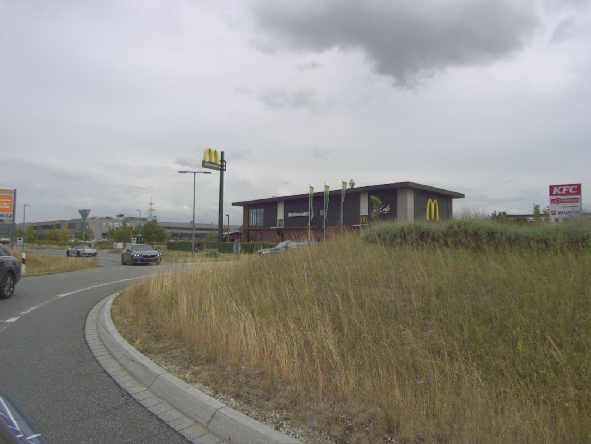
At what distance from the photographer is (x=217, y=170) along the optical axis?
7654 cm

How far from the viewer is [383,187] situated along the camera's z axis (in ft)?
161

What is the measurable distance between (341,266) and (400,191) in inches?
1698

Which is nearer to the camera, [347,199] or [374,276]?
[374,276]

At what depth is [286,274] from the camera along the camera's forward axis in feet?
26.7

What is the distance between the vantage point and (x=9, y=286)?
30.4 feet

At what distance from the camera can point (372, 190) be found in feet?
165

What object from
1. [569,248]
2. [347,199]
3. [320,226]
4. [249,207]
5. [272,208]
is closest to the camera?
[569,248]

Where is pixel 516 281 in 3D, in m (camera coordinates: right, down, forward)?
(3.62, 0.94, 6.04)

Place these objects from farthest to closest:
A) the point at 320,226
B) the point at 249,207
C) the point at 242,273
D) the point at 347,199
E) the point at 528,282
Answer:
1. the point at 249,207
2. the point at 320,226
3. the point at 347,199
4. the point at 242,273
5. the point at 528,282

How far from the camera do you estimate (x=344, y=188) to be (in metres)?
51.6

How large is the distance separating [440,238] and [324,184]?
4398 centimetres

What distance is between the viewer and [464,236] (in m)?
9.03

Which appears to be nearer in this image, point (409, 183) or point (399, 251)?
point (399, 251)

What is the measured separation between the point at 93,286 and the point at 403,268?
31.7 feet

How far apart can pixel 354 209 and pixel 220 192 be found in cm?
3331

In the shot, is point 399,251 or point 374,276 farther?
point 399,251

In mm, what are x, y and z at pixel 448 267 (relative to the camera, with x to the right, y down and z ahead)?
(3049, 879, 7311)

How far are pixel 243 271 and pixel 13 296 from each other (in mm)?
5906

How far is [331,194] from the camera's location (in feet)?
184

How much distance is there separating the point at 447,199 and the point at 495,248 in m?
50.9

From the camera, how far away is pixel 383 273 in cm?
732

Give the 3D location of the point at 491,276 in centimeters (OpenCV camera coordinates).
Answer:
(330, 89, 619)
